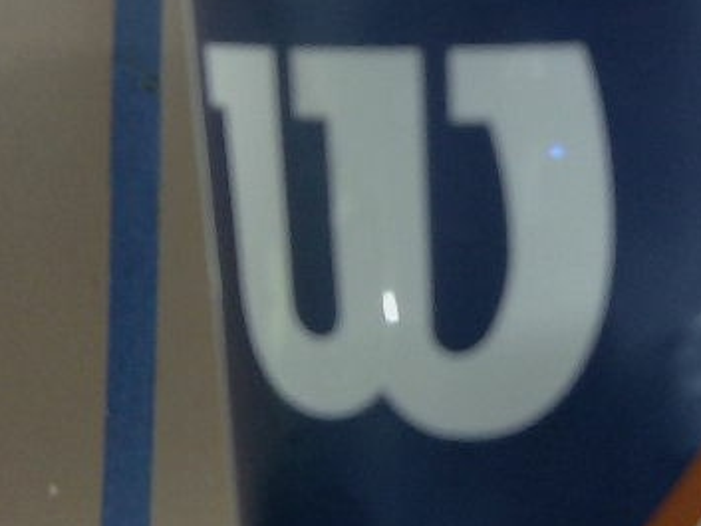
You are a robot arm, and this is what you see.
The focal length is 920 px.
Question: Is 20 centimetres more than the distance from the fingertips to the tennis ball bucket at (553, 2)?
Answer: yes

